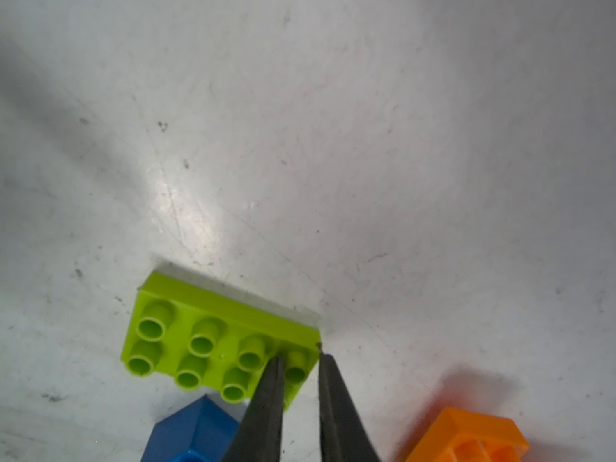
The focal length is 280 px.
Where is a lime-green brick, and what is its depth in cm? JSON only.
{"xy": [199, 337], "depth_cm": 9.0}
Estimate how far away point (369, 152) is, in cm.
8.1
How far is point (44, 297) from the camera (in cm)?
9.3
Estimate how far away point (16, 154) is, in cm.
7.6
